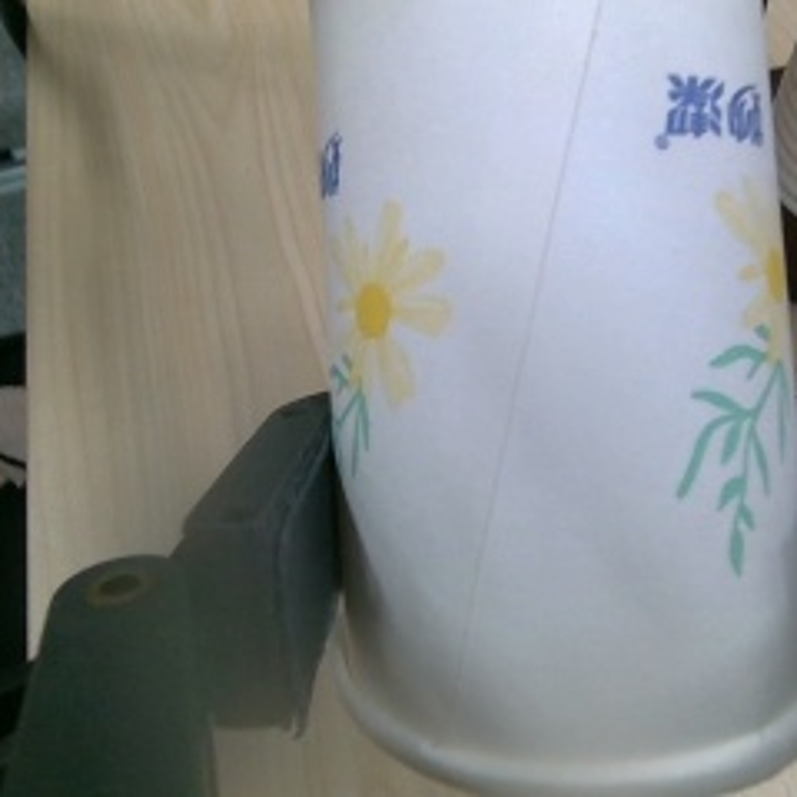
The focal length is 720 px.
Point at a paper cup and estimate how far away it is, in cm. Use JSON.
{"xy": [579, 652], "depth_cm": 5.8}
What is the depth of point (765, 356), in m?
0.063
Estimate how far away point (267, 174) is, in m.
0.247
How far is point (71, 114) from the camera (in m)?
0.263
